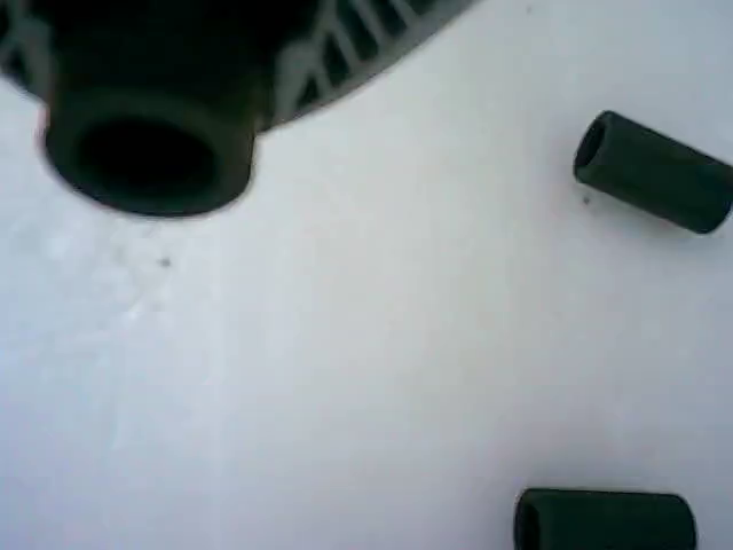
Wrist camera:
Estimate the distance from the camera to the point at 726,94. Tell me briefly.

23.7cm from the camera.

How far from the camera would you say the point at 726,70 is? Tell me briefly.

Close to 23.5cm.

Estimate depth: the point at 668,123. Answer in a sentence.

Its depth is about 24.2cm.

Give an estimate of the distance between the point at 726,70 and the point at 668,123. Tell me briefly.

Somewhere around 3.3cm.

